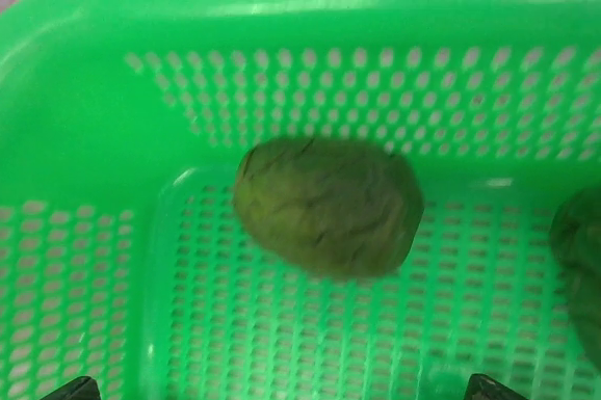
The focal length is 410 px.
> Could you tell me whether the food @ (x=332, y=205) would fit into a gap 4 centimetres wide? Return a boolean.
False
> Guess how far the food @ (x=332, y=205) is from the lens.
14.0 centimetres.
> What's the straight distance from the food @ (x=332, y=205) over to the green basket @ (x=98, y=122)?
9.5 centimetres.
